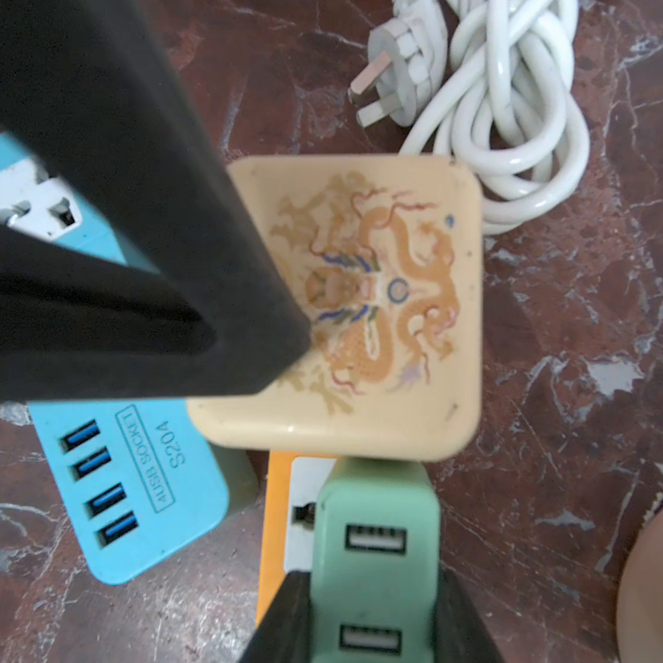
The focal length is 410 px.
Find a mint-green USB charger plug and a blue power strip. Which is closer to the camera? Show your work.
Mint-green USB charger plug: at (378, 507), depth ≈ 8.1 cm
Blue power strip: at (149, 487), depth ≈ 13.1 cm
Depths: 8.1 < 13.1
Answer: mint-green USB charger plug
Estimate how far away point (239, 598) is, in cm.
15.3
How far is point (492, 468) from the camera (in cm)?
15.9
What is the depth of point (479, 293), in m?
0.076
